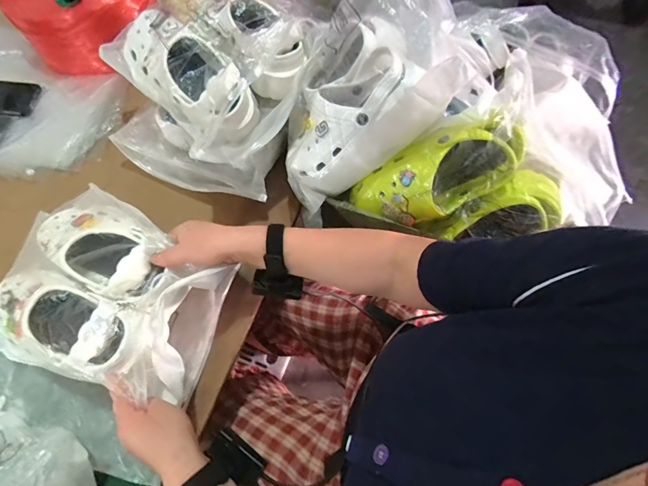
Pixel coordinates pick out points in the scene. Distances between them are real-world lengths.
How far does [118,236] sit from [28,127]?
394mm

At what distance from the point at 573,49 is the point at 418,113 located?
219 mm

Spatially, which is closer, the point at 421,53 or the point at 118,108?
the point at 421,53

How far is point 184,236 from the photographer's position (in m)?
0.45

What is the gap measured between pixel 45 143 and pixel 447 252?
2.387 ft

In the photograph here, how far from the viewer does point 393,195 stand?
1.606 ft

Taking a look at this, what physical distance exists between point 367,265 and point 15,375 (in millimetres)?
535

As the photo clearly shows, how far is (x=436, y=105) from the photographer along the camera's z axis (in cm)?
42.0

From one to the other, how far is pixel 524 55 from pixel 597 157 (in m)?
0.18

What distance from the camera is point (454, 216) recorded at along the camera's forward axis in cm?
47.0

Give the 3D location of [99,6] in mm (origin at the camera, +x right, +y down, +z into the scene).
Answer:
(-438, -462, 672)

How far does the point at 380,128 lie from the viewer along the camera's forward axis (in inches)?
17.86

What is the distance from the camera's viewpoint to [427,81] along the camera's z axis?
390 mm

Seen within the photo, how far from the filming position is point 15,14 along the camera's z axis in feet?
2.10

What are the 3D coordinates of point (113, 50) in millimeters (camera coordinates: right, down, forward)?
(-350, -320, 572)

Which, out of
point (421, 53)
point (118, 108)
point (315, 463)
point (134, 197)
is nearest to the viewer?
point (421, 53)

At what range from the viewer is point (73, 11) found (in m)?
0.66

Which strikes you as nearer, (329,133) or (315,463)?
(329,133)

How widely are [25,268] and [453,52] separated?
2.140ft

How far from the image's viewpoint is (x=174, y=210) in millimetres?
616

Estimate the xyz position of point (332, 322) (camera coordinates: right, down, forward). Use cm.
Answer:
(1.6, 15.2, 66.0)

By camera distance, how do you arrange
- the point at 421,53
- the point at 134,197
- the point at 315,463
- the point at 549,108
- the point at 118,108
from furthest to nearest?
the point at 118,108 → the point at 134,197 → the point at 315,463 → the point at 421,53 → the point at 549,108

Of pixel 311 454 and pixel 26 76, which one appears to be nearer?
pixel 311 454
